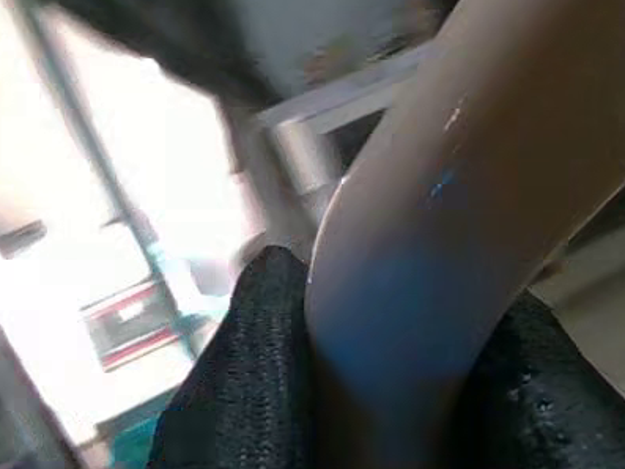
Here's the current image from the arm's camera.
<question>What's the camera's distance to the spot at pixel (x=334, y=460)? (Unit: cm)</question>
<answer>That's 7.6 centimeters.</answer>
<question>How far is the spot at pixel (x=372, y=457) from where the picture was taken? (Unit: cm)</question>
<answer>I'd estimate 7.4 centimeters.</answer>
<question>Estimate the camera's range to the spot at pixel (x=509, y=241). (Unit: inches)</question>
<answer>That's 2.4 inches.</answer>
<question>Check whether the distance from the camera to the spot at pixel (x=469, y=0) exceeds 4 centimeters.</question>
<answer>Yes.</answer>
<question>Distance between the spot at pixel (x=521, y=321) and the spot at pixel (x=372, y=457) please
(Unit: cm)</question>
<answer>Roughly 2.3 centimeters.</answer>
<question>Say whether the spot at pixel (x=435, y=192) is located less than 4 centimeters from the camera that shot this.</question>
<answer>No.</answer>
